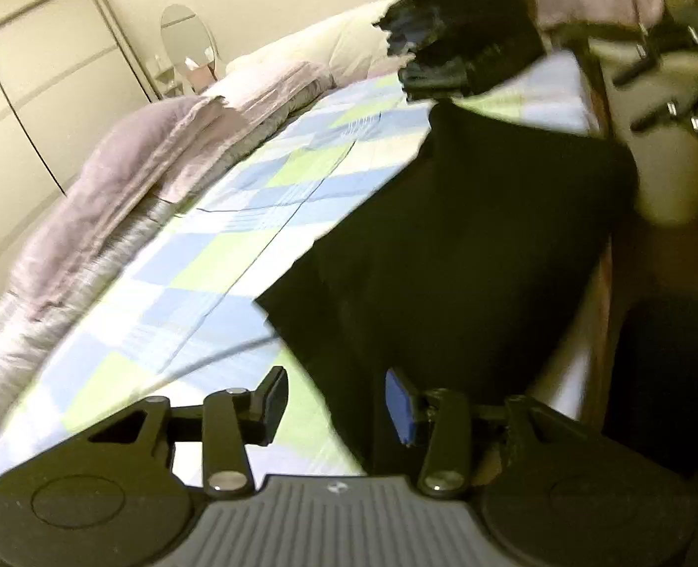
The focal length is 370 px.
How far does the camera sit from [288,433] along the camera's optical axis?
0.276 m

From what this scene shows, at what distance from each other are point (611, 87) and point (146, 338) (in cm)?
127.9

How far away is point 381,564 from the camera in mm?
43

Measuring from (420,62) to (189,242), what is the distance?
2.091 feet

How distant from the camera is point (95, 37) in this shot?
4.261 ft

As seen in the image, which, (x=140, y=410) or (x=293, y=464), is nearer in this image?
(x=140, y=410)

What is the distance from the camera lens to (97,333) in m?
0.556

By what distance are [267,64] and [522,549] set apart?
128.9 centimetres

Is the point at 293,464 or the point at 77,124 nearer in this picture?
the point at 293,464

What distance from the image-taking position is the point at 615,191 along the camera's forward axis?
0.261m

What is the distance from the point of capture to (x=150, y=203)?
2.506 feet

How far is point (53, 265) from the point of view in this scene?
0.590 metres

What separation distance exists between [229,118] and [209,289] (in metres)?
0.608

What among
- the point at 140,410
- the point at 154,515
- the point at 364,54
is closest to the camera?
the point at 154,515

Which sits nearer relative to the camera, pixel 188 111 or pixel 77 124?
pixel 188 111

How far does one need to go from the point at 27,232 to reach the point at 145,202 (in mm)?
1020

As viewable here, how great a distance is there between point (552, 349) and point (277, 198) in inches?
20.98

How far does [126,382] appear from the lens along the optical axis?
16.66 inches

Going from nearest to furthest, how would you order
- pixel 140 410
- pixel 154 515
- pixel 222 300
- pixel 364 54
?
pixel 154 515 → pixel 140 410 → pixel 222 300 → pixel 364 54

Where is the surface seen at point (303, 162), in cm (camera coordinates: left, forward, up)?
(9.3, 73.2, 24.9)

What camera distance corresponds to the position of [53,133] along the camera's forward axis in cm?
123.3

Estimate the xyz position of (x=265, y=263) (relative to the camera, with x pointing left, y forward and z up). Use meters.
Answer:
(0.113, 0.495, 0.028)

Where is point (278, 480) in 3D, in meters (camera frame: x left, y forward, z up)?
(0.014, 0.066, -0.039)
